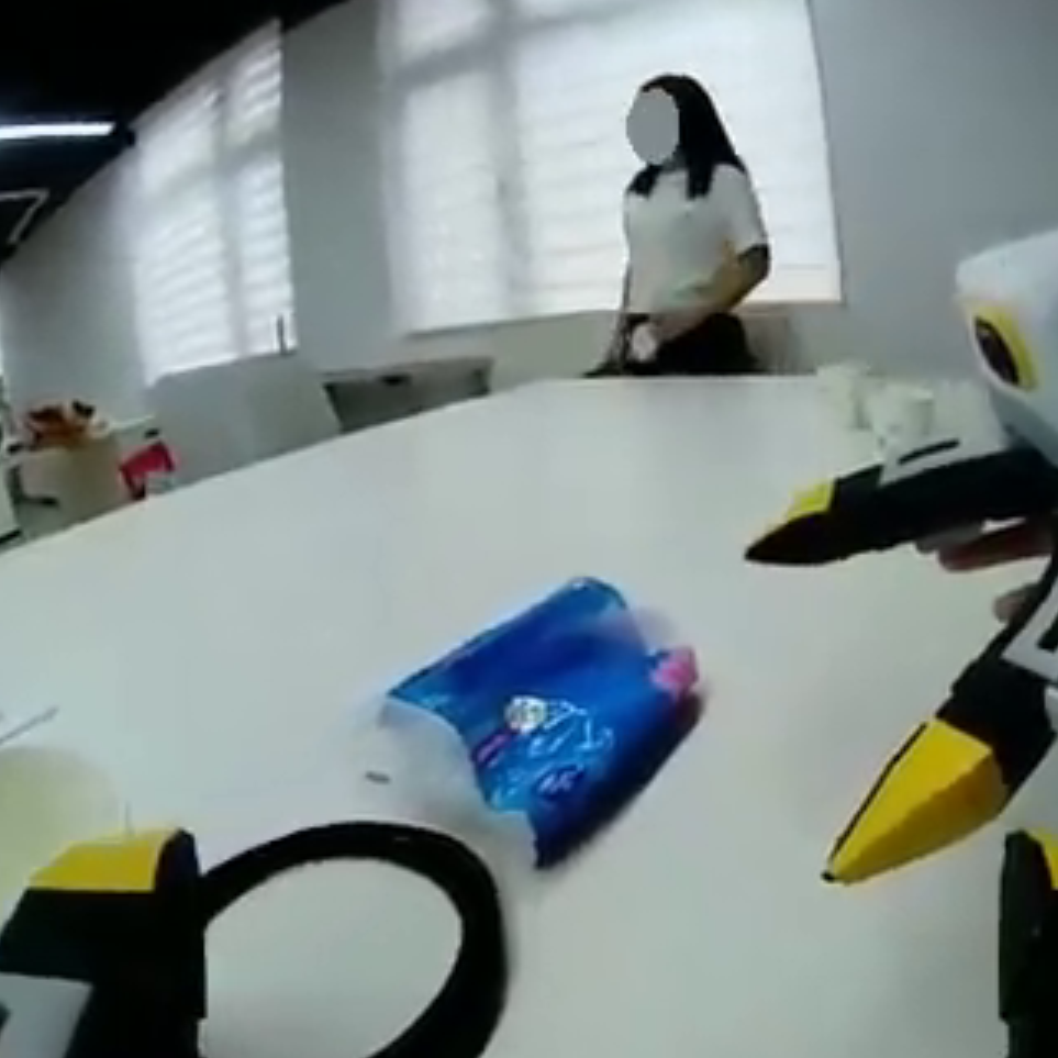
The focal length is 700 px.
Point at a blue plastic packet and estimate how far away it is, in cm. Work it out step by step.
Location: (568, 710)
Edges: (497, 627), (640, 786)
Apparent size = √((640 − 497)² + (786 − 627)²) = 214 px
Real size ≈ 8.7 cm
Distance from the camera = focal length × real size ÷ apparent size = 700 × 8.7 ÷ 214 = 28.5 cm
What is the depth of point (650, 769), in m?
0.275
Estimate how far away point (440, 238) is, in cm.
248.8
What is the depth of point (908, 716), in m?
0.291
